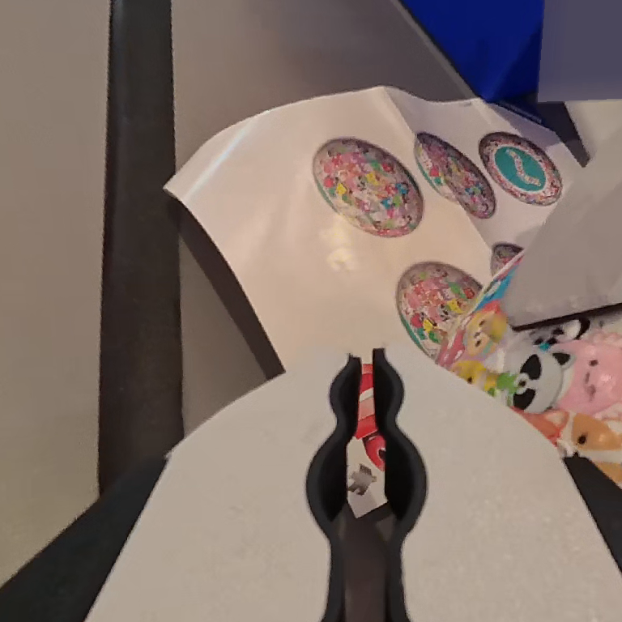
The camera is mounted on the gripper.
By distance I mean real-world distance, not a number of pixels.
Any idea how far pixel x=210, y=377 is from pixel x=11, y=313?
Best guess: 6.1 cm.
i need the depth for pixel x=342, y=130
Its depth is about 25.9 cm.
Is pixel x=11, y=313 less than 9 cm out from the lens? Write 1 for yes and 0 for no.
0
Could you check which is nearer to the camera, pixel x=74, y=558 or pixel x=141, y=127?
That would be pixel x=74, y=558.
